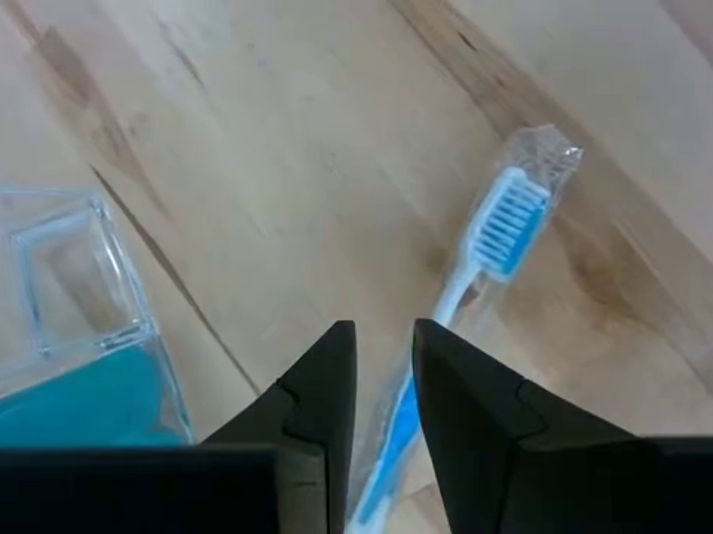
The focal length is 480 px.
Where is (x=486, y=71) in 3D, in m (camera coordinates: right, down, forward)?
(0.039, -0.059, 0.146)

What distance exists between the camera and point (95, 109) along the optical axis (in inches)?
7.03

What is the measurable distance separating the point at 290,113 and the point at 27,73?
11.1 centimetres

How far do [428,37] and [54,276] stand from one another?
0.556ft

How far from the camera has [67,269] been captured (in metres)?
0.191

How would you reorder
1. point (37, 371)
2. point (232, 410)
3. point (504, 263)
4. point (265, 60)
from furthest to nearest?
point (37, 371) → point (232, 410) → point (265, 60) → point (504, 263)

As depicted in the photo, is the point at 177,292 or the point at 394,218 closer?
the point at 394,218

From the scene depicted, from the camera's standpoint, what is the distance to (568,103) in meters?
0.141

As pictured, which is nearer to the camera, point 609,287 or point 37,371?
point 609,287

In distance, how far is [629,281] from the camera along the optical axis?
0.144 metres

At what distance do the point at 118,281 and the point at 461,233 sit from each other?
0.430ft

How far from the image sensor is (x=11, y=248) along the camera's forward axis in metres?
0.197

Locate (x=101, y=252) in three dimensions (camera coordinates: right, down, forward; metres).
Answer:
(-0.100, -0.006, 0.186)

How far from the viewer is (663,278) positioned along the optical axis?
142 millimetres

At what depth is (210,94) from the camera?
16.7 cm

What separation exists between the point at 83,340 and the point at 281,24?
0.145m

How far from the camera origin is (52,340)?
0.648ft
